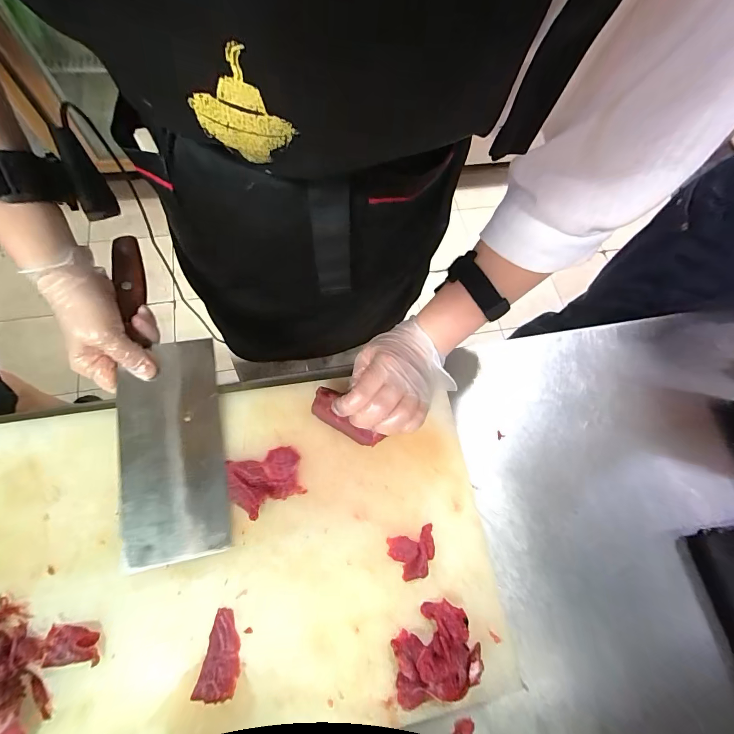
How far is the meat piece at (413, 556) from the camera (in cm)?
32.4
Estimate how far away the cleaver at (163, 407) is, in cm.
34.3
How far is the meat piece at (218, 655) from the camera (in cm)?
28.5
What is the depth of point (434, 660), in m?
0.29
